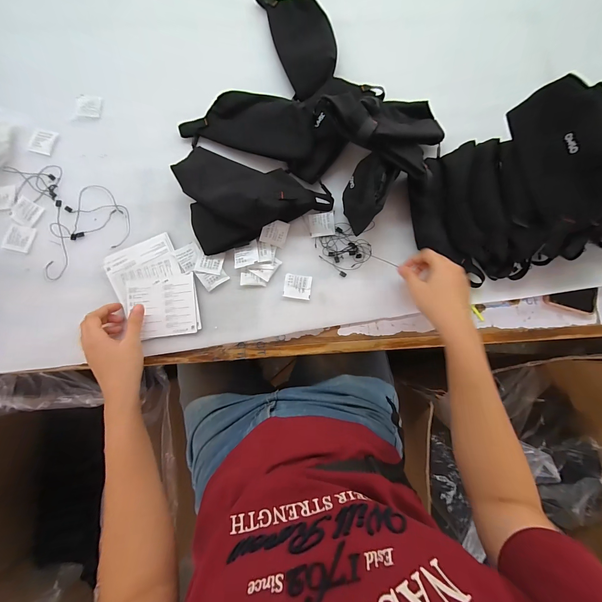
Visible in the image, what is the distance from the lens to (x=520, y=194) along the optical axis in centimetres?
39.6

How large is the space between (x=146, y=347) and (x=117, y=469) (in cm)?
15.4

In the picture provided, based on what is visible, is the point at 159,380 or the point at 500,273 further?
the point at 159,380

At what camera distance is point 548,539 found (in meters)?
0.242

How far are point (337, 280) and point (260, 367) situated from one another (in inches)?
9.46

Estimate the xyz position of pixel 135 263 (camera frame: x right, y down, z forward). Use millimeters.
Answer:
(-260, -60, 438)

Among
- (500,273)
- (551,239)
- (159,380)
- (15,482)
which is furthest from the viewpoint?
(15,482)

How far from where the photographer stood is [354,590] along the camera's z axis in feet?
0.652

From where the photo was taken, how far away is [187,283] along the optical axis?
1.416ft

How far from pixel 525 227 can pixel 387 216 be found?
0.192 m

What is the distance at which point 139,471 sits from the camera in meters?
0.335

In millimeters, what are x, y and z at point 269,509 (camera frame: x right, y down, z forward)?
(-31, 204, 274)

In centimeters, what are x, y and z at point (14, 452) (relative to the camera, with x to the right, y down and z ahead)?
(-86.8, 45.8, 84.6)

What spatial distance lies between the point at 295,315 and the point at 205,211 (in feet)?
0.679

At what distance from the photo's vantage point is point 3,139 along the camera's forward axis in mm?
459

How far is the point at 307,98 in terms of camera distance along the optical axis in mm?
483

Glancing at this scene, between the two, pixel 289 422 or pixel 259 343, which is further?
pixel 259 343

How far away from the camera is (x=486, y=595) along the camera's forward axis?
0.197 meters

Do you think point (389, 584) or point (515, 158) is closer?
point (389, 584)

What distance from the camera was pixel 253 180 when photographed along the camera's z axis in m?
0.422

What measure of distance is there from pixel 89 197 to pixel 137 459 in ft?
1.352

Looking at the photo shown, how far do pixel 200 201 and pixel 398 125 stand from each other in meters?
0.333

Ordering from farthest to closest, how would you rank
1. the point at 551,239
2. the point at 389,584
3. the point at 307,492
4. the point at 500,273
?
the point at 500,273, the point at 551,239, the point at 307,492, the point at 389,584
